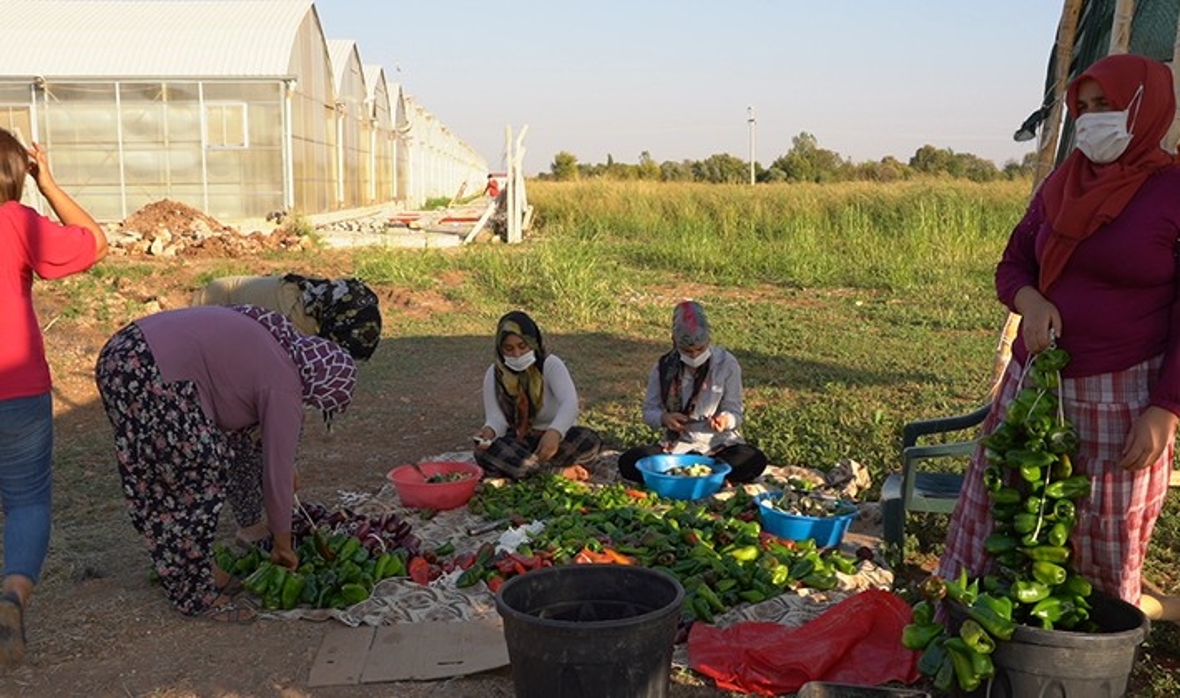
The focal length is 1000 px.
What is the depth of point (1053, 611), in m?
2.55
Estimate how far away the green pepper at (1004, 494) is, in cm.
267.4
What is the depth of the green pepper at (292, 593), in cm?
375.4
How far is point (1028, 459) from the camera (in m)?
2.63
